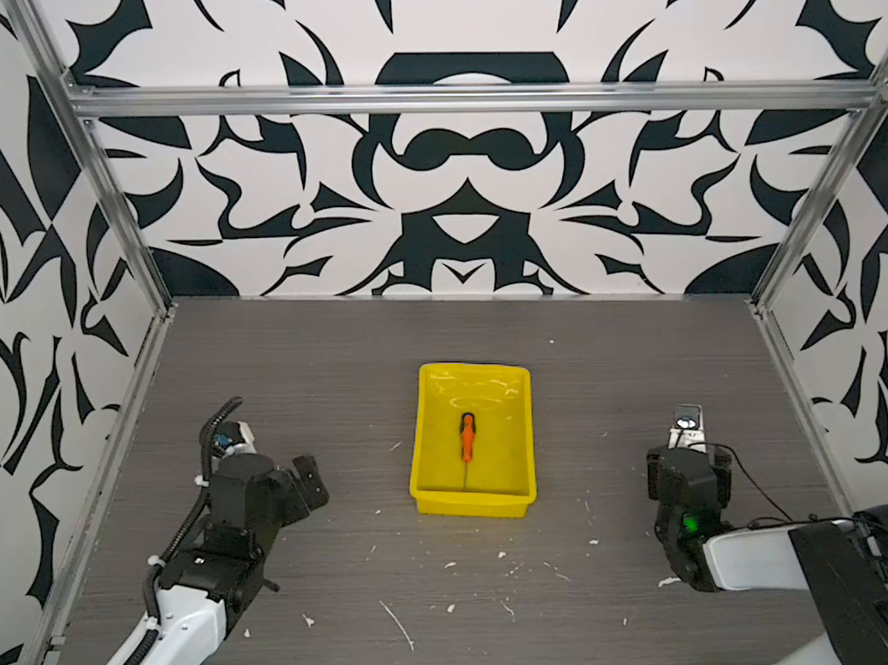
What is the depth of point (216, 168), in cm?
105.7
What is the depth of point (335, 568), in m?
0.897
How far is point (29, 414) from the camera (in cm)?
89.8
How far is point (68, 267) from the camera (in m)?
0.991
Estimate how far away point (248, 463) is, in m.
0.671
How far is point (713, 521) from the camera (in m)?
0.750
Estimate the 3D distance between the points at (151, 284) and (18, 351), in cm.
37.2
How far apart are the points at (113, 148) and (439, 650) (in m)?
0.918
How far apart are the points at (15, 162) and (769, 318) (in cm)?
132.3
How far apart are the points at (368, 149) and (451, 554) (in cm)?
65.0
